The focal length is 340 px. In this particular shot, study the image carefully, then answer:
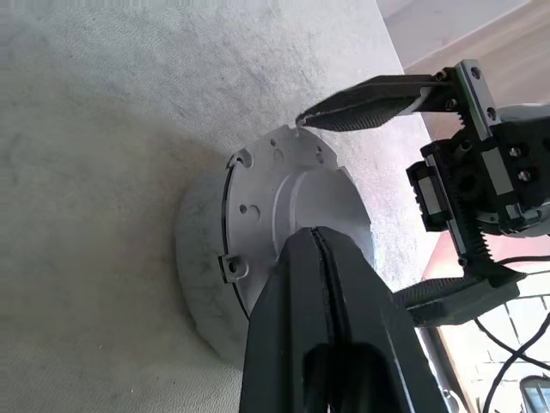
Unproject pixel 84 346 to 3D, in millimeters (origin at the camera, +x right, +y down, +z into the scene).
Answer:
(-49, 36, 86)

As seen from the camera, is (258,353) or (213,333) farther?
(213,333)

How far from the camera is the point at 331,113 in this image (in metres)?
0.14

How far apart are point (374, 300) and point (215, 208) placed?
2.16 inches

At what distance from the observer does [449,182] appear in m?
0.16

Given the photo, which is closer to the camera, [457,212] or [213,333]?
[213,333]

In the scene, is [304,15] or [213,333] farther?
[304,15]

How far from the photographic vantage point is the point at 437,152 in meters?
0.16

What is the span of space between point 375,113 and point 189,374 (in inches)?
4.94

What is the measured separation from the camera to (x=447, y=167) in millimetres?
157

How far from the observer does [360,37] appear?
1.189 ft

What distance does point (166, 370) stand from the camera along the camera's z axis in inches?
3.96

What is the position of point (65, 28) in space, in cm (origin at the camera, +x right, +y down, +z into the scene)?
(-6.4, -5.6, 10.2)

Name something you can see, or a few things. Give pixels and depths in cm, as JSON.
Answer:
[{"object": "motor housing", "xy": [198, 257], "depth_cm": 10.2}]

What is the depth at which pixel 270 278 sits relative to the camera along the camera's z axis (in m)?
0.08

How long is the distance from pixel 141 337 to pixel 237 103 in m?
0.11

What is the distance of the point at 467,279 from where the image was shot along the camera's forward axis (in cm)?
13.1

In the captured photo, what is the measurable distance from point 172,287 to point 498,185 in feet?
0.44
